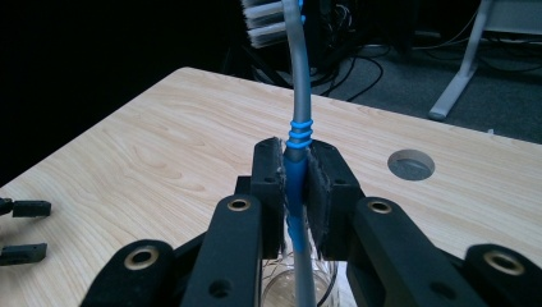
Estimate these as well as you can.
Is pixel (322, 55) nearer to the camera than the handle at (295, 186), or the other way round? the handle at (295, 186)
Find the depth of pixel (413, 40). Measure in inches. 71.8 inches
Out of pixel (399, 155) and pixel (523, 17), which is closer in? pixel (399, 155)
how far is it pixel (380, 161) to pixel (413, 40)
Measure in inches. 73.1 inches
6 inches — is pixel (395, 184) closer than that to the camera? nope
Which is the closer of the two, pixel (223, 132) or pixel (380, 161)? pixel (380, 161)
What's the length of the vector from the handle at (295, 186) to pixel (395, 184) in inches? 9.7 inches
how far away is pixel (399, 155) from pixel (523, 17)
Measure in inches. 52.9 inches
